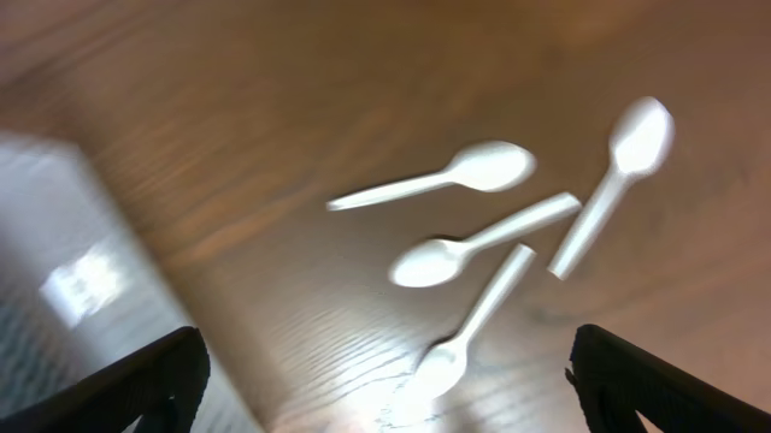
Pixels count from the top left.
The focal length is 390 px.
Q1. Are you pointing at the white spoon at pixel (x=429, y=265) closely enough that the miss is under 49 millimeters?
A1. no

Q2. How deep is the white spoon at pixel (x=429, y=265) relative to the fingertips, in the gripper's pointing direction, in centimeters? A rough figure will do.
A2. 22 centimeters

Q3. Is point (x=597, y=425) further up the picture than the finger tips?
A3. no

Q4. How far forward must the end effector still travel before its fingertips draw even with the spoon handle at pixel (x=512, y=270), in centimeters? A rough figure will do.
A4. 22 centimeters

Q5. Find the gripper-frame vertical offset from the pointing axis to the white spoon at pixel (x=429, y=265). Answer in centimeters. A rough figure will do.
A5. down 11 centimeters

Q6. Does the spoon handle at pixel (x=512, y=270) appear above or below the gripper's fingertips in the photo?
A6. above

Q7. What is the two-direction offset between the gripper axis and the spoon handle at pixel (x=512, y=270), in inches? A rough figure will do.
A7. right 4 inches / down 5 inches

